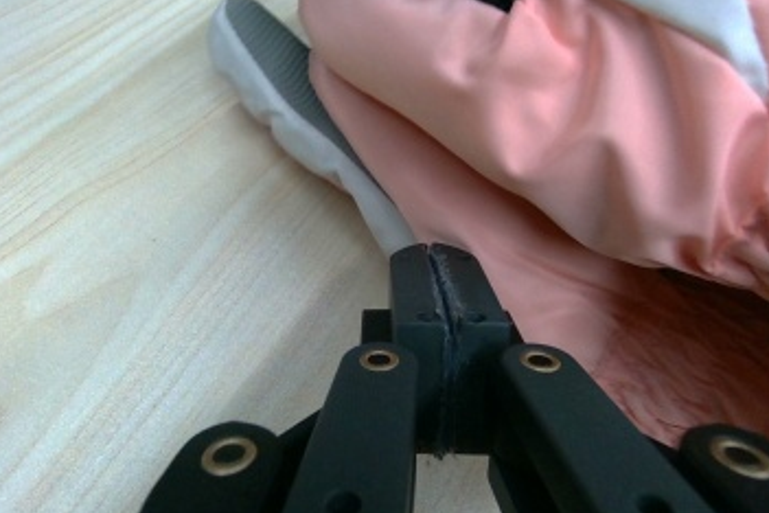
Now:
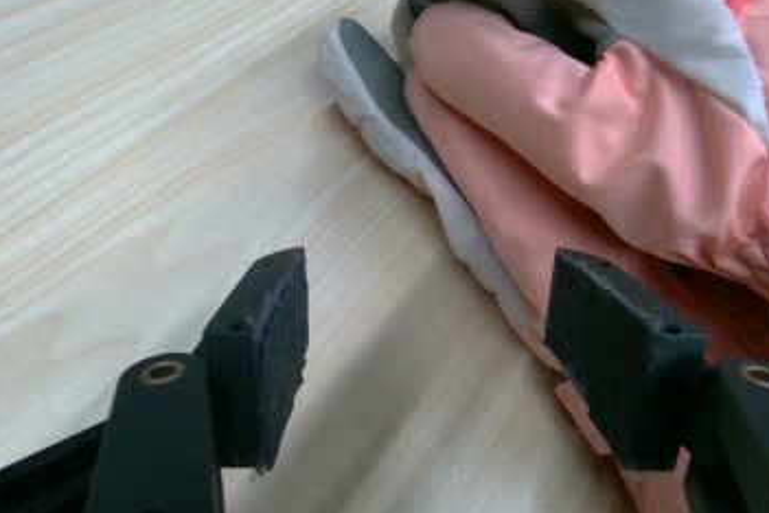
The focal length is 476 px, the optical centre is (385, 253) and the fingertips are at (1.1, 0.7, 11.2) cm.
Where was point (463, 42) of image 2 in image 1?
[348, 2]
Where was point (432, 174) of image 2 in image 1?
[351, 173]
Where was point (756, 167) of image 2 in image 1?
[751, 130]
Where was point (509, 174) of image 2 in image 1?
[441, 168]
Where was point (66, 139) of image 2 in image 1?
out of view
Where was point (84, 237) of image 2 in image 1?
out of view
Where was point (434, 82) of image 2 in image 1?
[331, 59]
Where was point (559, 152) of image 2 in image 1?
[477, 134]
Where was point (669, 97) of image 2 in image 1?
[616, 41]
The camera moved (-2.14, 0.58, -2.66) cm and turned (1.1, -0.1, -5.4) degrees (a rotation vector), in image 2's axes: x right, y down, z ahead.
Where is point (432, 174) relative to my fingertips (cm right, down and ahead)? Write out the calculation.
Same point in image 1: (351, 173)
Lens distortion: small
Corrected for the turn = (351, 173) rotated by (-1.1, 0.1, 5.4) degrees = (359, 180)
Disparity in x = 359 − 432 = -73 px
Pixels from centre = 359 − 385 = -26 px
Depth = (focal length × move right − pixels from centre × move ahead) / disparity = (476 × (-2.14) − (-26) × (-2.66)) / (-73) = (-1018.64 − 69.16) / (-73) = -1087.8 / (-73) = 14.9 cm
Right of the camera = (x − centre x) × depth / focal length = (432 − 385) × 14.9 / 476 = 1.5 cm
Down from the camera = (y − centre y) × depth / focal length = (174 − 253) × 14.9 / 476 = -2.5 cm
From the fingertips = (right, down, depth) − fingertips = (1.5, -2.5, 14.9) − (1.1, 0.7, 11.2) = (0.4, -3.2, 3.7) cm
If I closed now, would that point be between the fingertips? no
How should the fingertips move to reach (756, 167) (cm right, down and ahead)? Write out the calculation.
Same point in image 1: (751, 130)
Lens distortion: small
Corrected for the turn = (751, 130) rotated by (-1.1, 0.1, 5.4) degrees = (760, 174)
Disparity in y = 174 − 167 = 7 px, too small to triangulate
Depth by eye ≈ 10.7 cm
Right of the camera ≈ 8.5 cm
Down from the camera ≈ -1.9 cm
From the fingertips = (right, down, depth) − fingertips = (8.5, -1.9, 10.7) − (1.1, 0.7, 11.2) = (7.4, -2.6, -0.5) cm
If I closed now, would that point be between the fingertips? no
